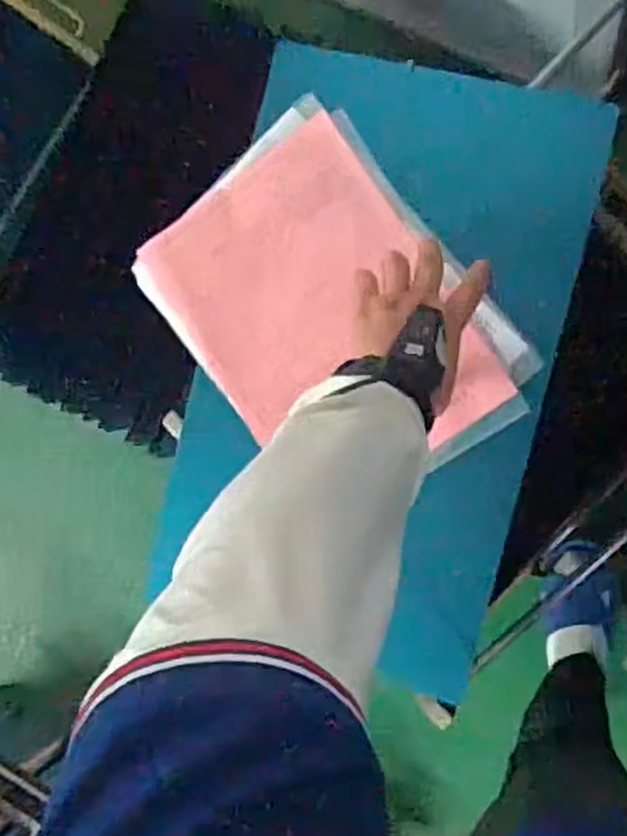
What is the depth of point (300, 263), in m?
0.706
